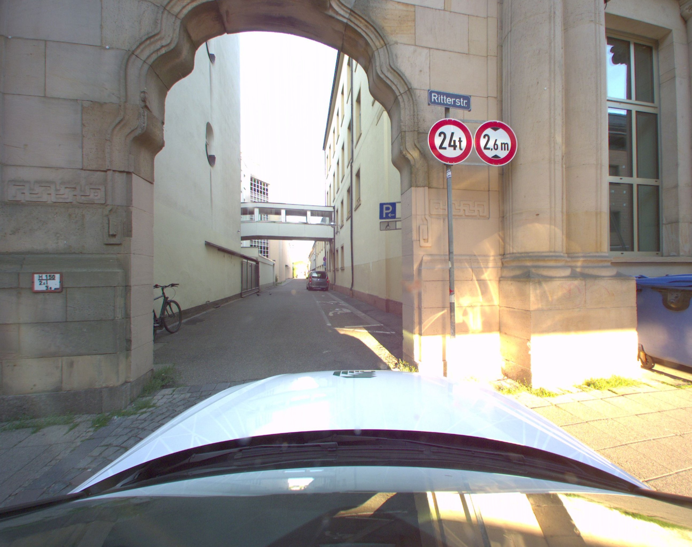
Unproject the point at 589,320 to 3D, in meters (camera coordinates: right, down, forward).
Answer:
(3.07, 0.62, 3.32)

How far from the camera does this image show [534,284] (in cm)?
318

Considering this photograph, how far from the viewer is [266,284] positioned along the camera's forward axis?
24189mm

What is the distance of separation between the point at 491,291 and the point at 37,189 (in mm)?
5522

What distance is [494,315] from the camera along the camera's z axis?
143 inches

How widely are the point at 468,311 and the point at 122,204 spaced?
4420 millimetres

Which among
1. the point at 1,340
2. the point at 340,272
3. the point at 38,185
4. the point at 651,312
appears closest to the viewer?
the point at 1,340

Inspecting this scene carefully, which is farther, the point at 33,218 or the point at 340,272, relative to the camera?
the point at 340,272

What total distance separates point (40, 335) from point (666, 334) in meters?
7.43

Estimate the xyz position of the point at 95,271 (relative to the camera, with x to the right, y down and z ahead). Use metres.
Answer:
(-2.73, 0.00, 2.76)

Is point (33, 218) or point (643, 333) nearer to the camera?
point (33, 218)

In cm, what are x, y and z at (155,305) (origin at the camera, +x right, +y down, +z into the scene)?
(-247, 42, 327)

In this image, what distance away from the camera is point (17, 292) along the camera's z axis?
8.65 ft

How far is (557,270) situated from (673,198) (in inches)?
133

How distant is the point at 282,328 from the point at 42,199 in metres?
4.29

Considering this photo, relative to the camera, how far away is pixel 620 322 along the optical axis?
3.41 metres

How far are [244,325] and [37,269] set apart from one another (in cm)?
413

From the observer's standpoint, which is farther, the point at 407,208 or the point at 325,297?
the point at 325,297

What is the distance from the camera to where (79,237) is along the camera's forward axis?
2824mm

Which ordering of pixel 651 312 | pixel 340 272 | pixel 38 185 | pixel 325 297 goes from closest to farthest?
1. pixel 38 185
2. pixel 651 312
3. pixel 325 297
4. pixel 340 272

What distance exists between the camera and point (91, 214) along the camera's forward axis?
285 cm

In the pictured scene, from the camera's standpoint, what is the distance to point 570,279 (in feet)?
10.7

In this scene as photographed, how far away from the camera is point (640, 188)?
4.76 meters
